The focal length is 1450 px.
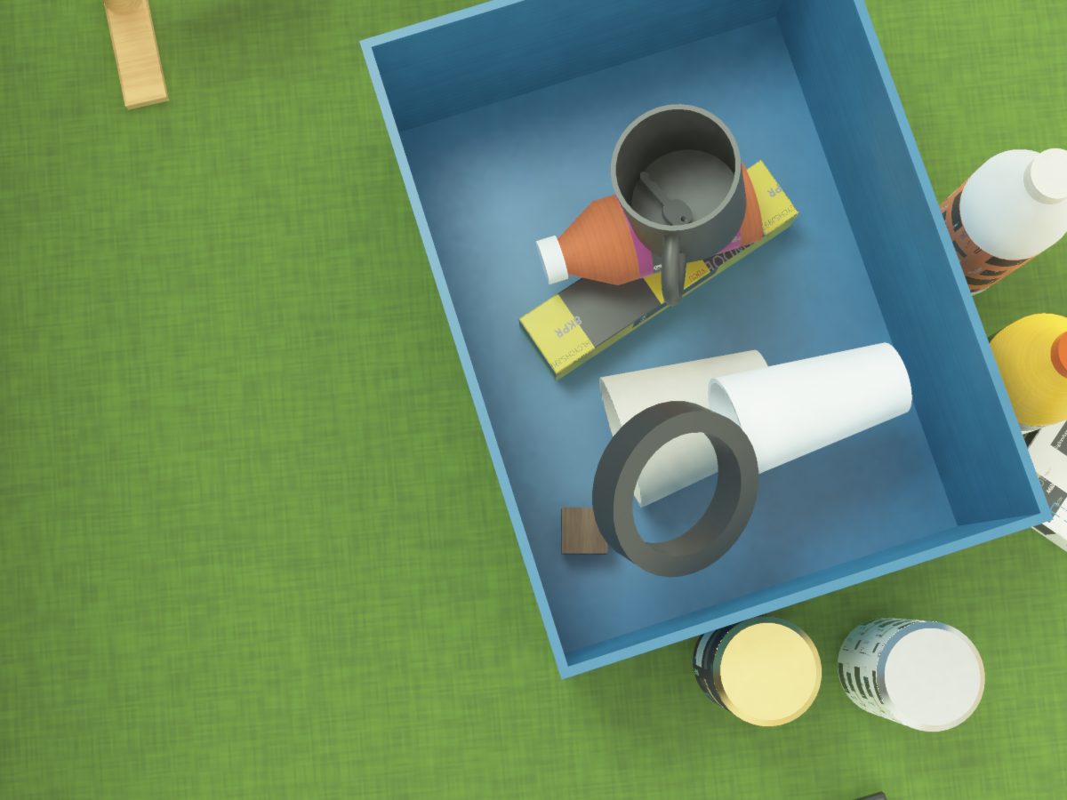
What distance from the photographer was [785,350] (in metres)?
1.023

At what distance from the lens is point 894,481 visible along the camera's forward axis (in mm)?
1011

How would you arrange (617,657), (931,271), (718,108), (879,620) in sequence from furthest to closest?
(718,108) > (879,620) > (931,271) > (617,657)

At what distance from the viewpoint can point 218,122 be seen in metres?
1.048

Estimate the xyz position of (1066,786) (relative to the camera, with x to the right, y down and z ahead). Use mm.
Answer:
(363, 263, 987)

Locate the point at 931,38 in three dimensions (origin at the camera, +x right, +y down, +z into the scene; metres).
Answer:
(0.290, -0.263, 1.056)

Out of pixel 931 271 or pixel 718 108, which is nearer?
pixel 931 271

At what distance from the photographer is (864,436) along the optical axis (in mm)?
1015

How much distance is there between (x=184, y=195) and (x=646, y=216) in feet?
1.126

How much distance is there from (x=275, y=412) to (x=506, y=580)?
0.201 m

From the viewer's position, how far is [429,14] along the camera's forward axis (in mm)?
1059

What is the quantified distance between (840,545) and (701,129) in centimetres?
31.4

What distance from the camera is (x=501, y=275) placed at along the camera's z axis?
1.030 meters

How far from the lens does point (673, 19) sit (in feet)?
3.263

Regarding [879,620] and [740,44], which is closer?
[879,620]

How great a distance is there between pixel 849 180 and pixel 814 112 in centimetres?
6.4

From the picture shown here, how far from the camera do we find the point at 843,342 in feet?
3.360
